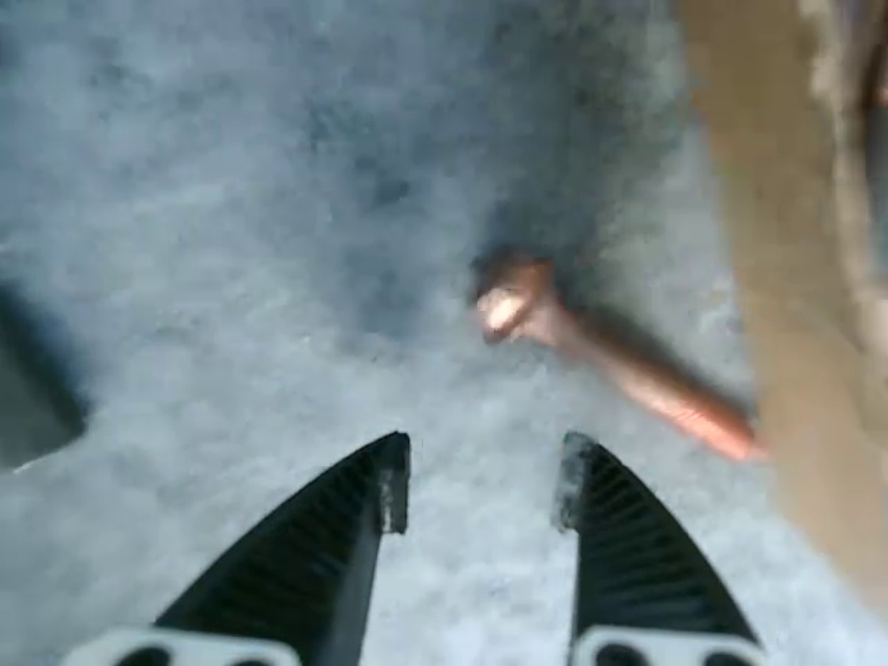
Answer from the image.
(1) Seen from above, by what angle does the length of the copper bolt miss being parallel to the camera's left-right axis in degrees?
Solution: 29
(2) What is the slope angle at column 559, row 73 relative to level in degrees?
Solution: 0
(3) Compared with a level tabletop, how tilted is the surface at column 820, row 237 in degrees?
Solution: 86
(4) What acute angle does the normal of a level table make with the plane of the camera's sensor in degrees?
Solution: 71
